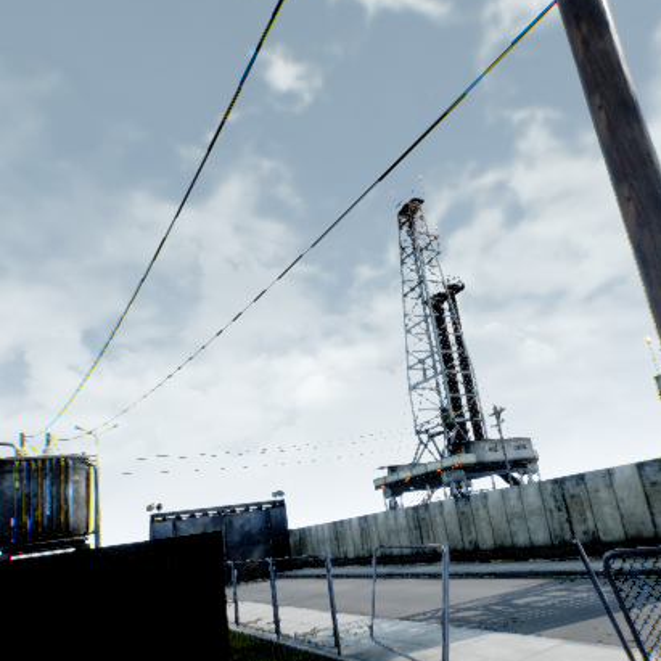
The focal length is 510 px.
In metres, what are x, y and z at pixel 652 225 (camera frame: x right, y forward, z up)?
(1.42, 2.19, 0.45)

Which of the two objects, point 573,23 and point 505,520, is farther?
point 505,520

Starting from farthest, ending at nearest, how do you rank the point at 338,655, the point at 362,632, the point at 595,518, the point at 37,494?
1. the point at 595,518
2. the point at 37,494
3. the point at 362,632
4. the point at 338,655

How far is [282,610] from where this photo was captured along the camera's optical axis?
63.6 feet

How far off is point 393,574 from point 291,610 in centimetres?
938

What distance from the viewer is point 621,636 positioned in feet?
15.8

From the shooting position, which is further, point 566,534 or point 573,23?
point 566,534

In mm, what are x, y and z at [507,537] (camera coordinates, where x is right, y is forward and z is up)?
(8687, 23324, -10206)

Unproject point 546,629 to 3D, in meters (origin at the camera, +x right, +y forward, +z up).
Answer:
(4.87, 10.43, -6.77)

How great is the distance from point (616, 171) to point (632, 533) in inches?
804

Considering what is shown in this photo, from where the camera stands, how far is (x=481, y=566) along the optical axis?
73.8 feet

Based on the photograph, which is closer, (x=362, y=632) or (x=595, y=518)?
(x=362, y=632)

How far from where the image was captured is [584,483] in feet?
65.3

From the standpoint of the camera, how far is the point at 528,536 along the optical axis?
22.2m

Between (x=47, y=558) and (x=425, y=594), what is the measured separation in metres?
14.3

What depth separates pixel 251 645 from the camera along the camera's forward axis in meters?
13.6

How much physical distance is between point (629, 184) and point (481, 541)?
85.9 ft

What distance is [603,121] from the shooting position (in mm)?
2458

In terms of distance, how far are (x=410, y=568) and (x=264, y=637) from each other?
50.0 feet

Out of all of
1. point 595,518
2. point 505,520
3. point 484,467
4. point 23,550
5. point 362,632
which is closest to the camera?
point 362,632

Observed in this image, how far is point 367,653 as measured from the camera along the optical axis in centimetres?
1039

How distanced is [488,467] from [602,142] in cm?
4311

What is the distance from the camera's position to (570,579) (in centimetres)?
1617
